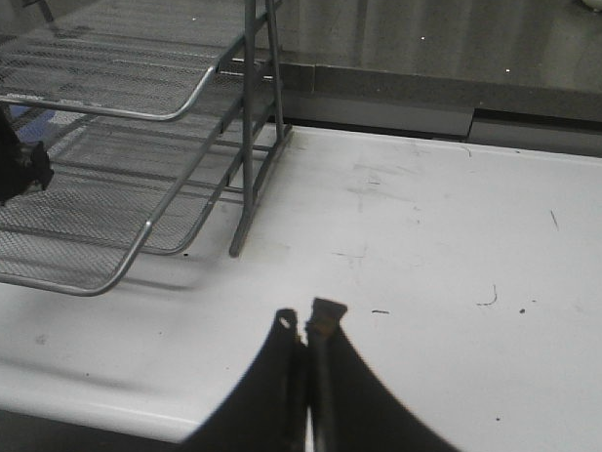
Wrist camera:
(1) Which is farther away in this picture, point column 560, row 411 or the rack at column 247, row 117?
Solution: the rack at column 247, row 117
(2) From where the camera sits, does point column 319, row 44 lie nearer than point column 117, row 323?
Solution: nope
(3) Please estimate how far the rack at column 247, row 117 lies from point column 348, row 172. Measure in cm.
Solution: 18.6 centimetres
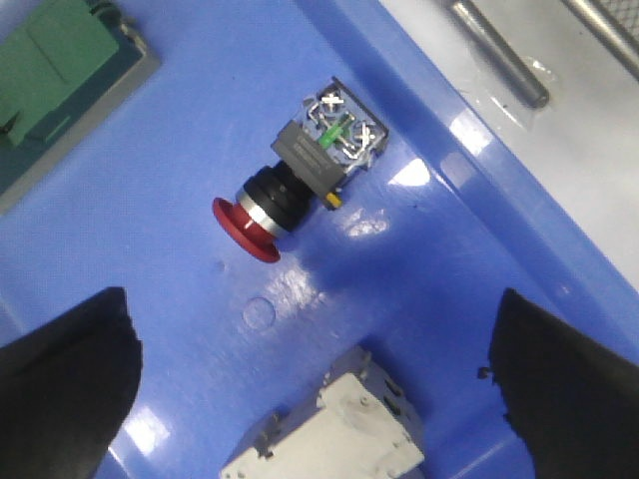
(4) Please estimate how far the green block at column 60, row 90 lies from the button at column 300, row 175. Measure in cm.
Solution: 11.3 centimetres
